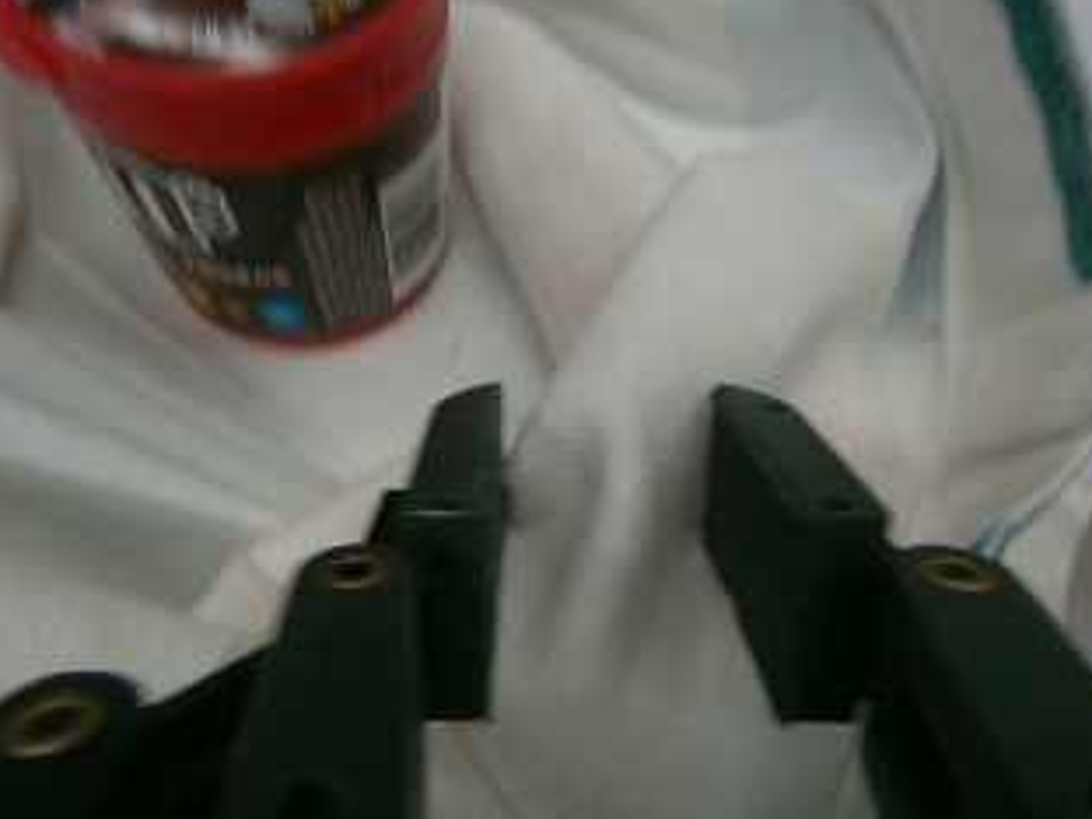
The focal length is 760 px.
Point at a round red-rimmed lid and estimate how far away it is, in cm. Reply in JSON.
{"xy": [204, 117], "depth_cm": 10.1}
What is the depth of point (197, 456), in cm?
14.6
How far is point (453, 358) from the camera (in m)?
0.16
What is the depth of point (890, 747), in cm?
6.6
